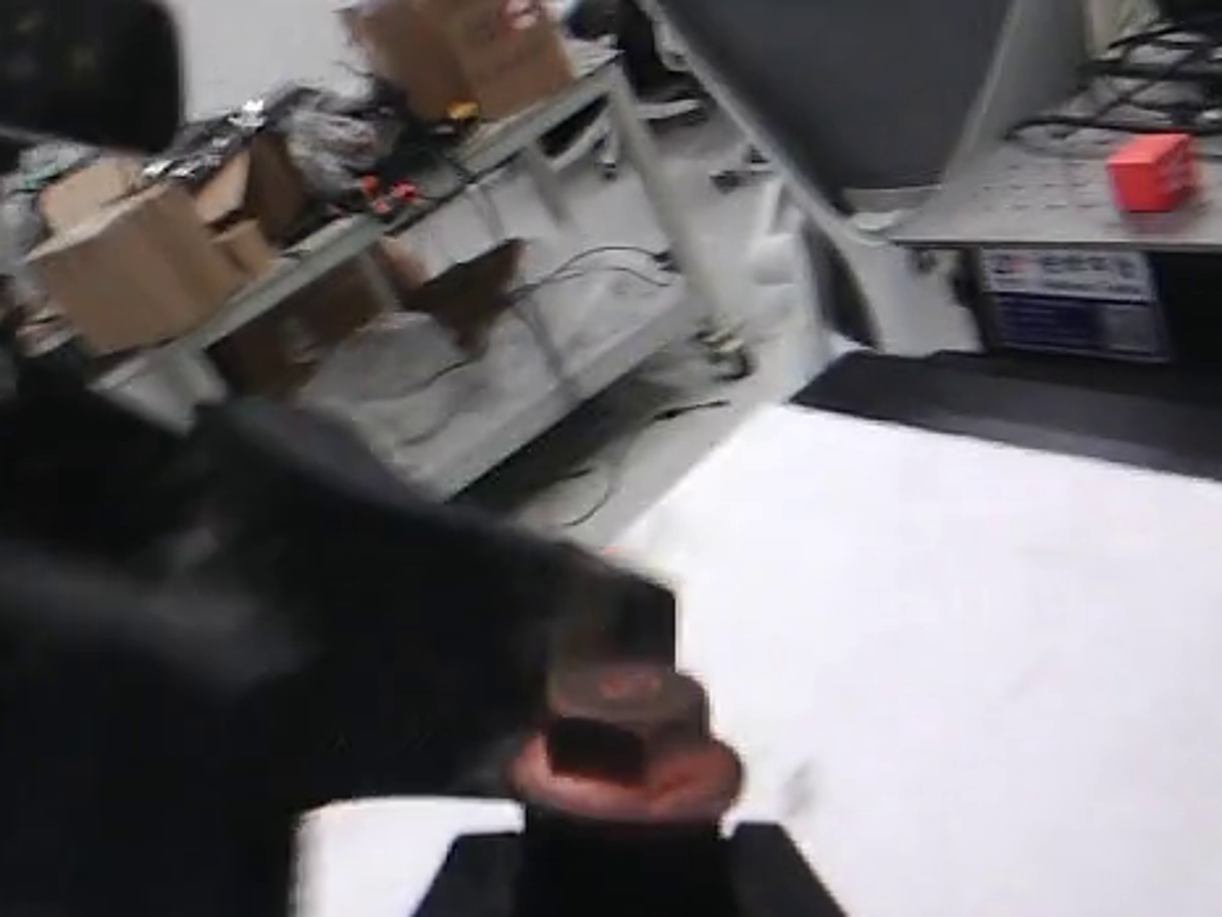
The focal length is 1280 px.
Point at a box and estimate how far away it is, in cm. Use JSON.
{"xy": [140, 274], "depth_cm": 205.2}
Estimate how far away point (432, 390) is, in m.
2.54
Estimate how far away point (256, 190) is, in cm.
218.2
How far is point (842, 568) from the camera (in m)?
0.65
